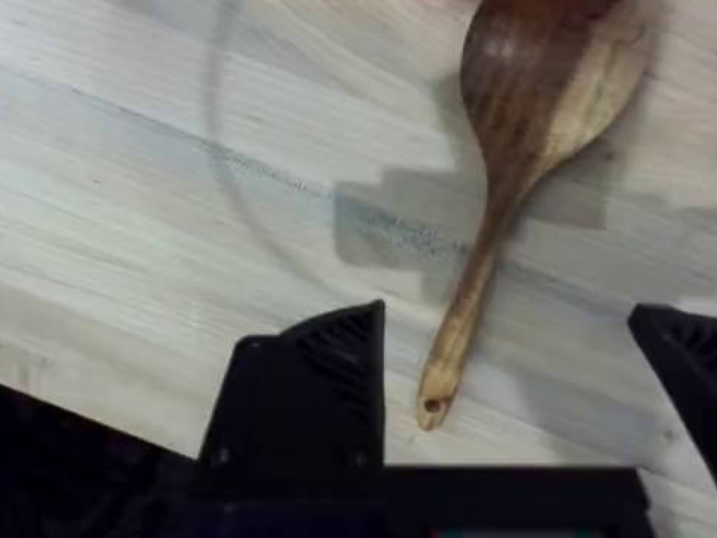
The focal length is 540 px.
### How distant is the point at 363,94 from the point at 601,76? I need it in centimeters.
10.2 centimetres.

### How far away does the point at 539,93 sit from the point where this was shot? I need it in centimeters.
22.3 centimetres.

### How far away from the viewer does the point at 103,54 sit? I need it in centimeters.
27.3 centimetres.

